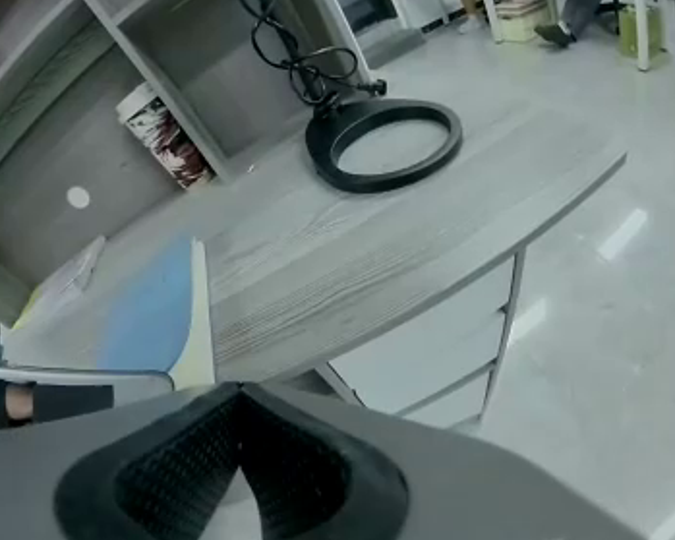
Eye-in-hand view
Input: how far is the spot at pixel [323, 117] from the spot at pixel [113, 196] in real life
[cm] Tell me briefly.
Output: Between the spot at pixel [113, 196] and the spot at pixel [323, 117], the distance is 43.7 cm.
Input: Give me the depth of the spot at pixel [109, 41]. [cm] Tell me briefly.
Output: The distance from the camera to the spot at pixel [109, 41] is 27.6 cm.
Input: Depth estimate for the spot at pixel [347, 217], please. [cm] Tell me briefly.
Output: The z-distance from the camera to the spot at pixel [347, 217] is 24.7 cm.
